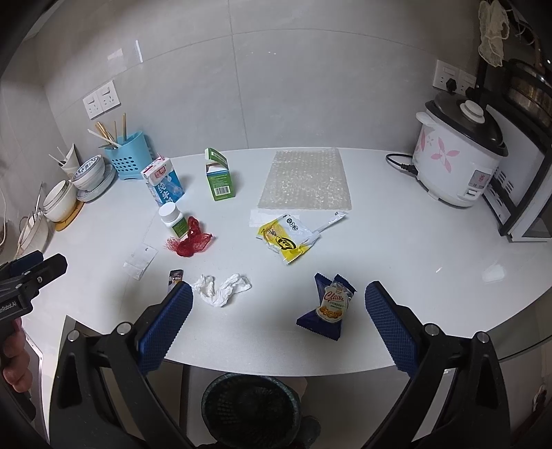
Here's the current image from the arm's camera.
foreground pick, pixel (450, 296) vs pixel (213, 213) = pixel (450, 296)
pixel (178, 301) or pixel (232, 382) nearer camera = pixel (178, 301)
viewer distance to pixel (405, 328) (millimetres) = 66
